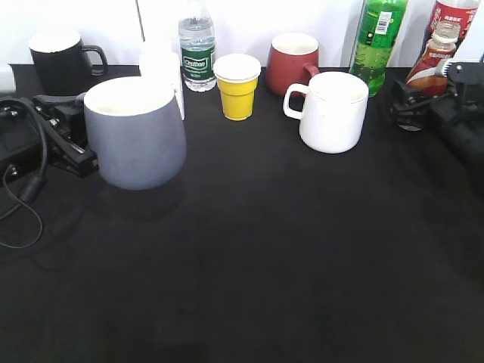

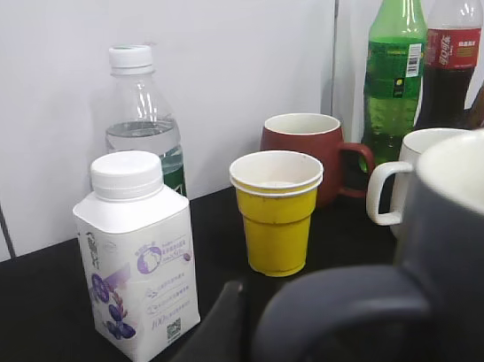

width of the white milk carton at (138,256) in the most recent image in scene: 0.066 m
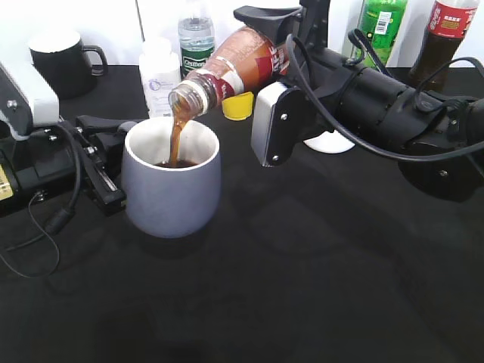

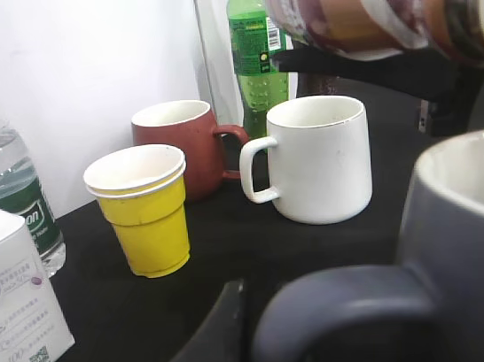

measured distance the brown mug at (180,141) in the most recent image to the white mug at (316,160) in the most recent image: 0.132 m
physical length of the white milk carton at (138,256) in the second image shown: 0.125 m
